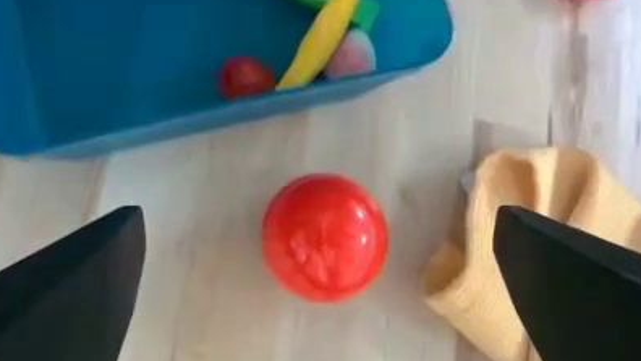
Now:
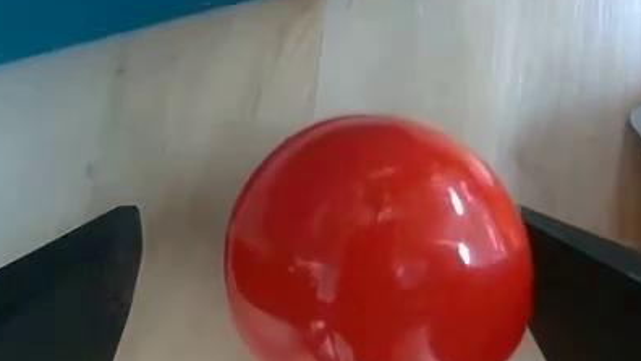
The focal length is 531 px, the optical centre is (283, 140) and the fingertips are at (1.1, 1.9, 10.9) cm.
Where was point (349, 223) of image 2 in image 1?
[313, 224]
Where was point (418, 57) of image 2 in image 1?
[356, 143]
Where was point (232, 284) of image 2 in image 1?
[266, 244]
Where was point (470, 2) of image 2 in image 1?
[384, 117]
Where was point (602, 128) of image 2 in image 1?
[448, 180]
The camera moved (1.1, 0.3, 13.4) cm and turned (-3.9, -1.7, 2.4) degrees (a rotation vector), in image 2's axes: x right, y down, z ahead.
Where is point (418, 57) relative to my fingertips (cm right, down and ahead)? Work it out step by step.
In image 1: (356, 143)
Lens distortion: small
Without the rotation = (356, 143) rotated by (3.9, 1.7, -2.4) degrees = (372, 103)
Disparity in x = 372 - 418 = -46 px
Pixels from centre = 372 - 283 = 89 px
Depth = (focal length * move right - pixels from centre * move ahead) / disparity = (531 * 1.1 - 89 * 13.4) / (-46) = (584.1 - 1192.6) / (-46) = -608.5 / (-46) = 13.2 cm
Right of the camera = (x - centre x) * depth / focal length = (418 - 283) * 13.2 / 531 = 3.4 cm
Down from the camera = (y - centre y) * depth / focal length = (57 - 140) * 13.2 / 531 = -2.1 cm
From the fingertips = (right, down, depth) - fingertips = (3.4, -2.1, 13.2) - (1.1, 1.9, 10.9) = (2.3, -4.0, 2.3) cm
Between the fingers? no
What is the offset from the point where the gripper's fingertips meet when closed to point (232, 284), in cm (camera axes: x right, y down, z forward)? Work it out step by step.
In image 1: (266, 244)
Lens distortion: small
Without the rotation = (266, 244) rotated by (3.9, 1.7, -2.4) degrees = (285, 207)
Disparity in y = 207 - 284 = -77 px
Pixels from centre = 207 - 140 = 67 px
Depth = (focal length * move down - pixels from centre * move ahead) / disparity = (531 * 0.3 - 67 * 13.4) / (-77) = (159.3 - 897.8) / (-77) = -738.5 / (-77) = 9.6 cm
Right of the camera = (x - centre x) * depth / focal length = (232 - 283) * 9.6 / 531 = -0.9 cm
Down from the camera = (y - centre y) * depth / focal length = (284 - 140) * 9.6 / 531 = 2.6 cm
From the fingertips = (right, down, depth) - fingertips = (-0.9, 2.6, 9.6) - (1.1, 1.9, 10.9) = (-2.0, 0.7, -1.3) cm
Between the fingers? yes
